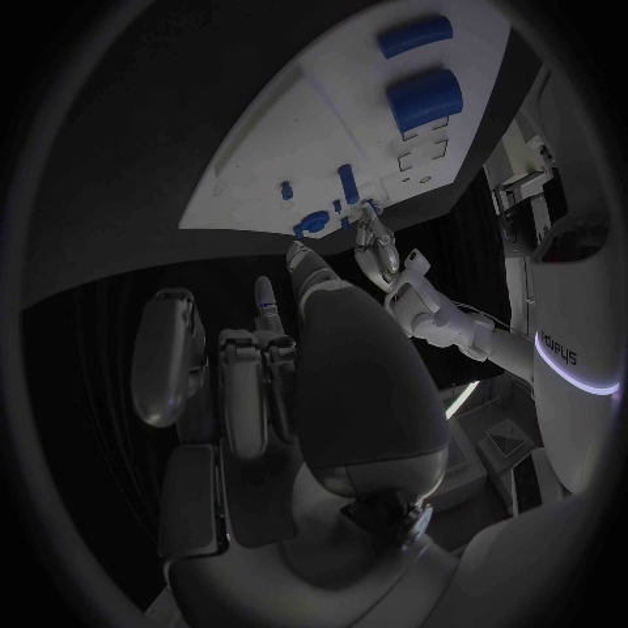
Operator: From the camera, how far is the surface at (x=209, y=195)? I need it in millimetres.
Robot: 171 millimetres
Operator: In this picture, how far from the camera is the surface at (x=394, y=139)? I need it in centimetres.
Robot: 15.8 centimetres
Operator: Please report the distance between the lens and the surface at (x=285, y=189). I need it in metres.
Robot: 0.182 metres
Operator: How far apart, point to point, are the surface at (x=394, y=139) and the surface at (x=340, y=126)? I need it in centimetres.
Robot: 9.1 centimetres
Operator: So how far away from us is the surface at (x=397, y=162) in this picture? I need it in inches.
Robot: 8.2 inches
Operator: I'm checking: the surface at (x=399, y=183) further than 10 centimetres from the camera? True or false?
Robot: true
